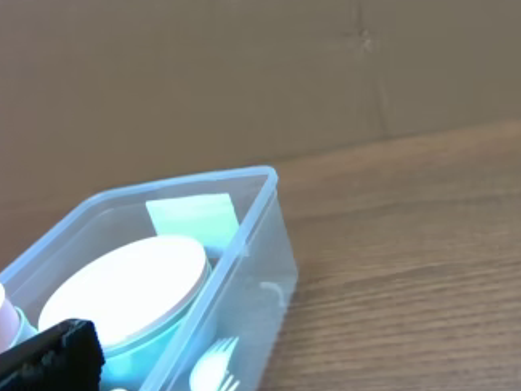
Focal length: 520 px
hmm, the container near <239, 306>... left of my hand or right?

left

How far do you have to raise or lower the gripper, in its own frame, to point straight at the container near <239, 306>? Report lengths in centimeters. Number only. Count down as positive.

14.8

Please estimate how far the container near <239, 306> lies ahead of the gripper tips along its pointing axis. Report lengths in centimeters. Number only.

18.6

